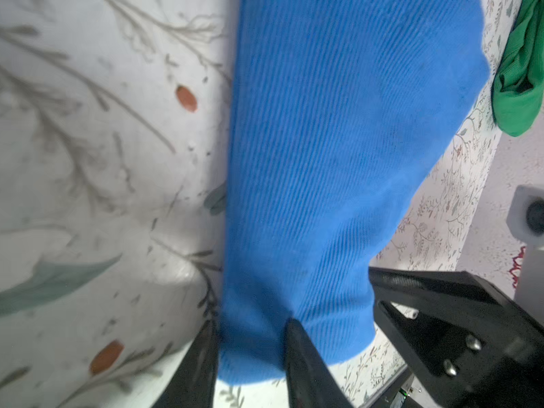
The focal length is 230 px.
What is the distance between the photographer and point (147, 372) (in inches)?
3.27

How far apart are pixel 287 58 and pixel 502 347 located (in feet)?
0.565

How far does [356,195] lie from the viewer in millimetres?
99

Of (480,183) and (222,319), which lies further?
(480,183)

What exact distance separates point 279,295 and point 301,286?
0.011 meters

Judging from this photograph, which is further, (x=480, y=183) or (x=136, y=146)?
(x=480, y=183)

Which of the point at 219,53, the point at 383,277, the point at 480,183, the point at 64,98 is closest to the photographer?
the point at 64,98

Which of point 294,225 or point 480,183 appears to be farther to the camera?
point 480,183

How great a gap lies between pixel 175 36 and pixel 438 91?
4.41 inches

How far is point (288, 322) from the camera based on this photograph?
93 mm

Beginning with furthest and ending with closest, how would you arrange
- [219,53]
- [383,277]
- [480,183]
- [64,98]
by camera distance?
1. [480,183]
2. [383,277]
3. [219,53]
4. [64,98]

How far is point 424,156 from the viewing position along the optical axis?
11.8cm

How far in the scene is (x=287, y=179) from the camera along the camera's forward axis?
0.083 metres

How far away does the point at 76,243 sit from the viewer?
0.060 m

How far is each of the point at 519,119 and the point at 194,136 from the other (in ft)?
1.745

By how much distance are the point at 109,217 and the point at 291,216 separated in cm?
5.9

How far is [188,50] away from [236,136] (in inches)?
1.10

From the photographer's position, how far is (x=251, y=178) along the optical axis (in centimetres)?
8.2

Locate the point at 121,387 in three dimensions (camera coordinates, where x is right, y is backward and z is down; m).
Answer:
(-0.053, -0.078, 0.061)

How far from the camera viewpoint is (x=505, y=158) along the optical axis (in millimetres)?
567

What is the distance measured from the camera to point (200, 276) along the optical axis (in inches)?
3.49

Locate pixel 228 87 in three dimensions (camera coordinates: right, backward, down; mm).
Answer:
(-16, -78, -38)

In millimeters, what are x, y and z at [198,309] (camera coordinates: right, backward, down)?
(-30, -92, 40)
